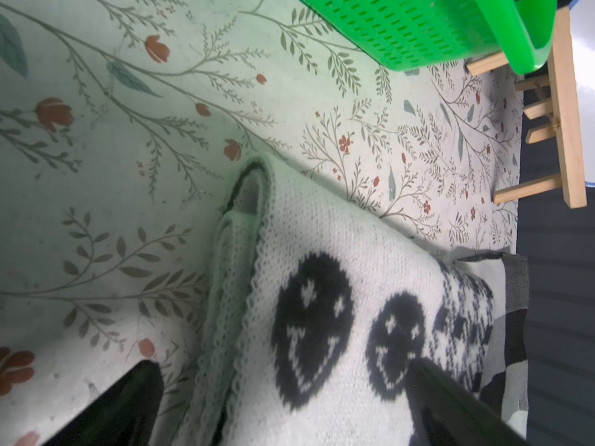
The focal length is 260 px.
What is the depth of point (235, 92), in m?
0.147
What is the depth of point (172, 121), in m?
0.128
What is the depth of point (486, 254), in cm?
36.9
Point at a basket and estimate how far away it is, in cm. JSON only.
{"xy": [414, 31], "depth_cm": 16.8}
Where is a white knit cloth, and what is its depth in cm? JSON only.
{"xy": [334, 301], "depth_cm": 12.4}
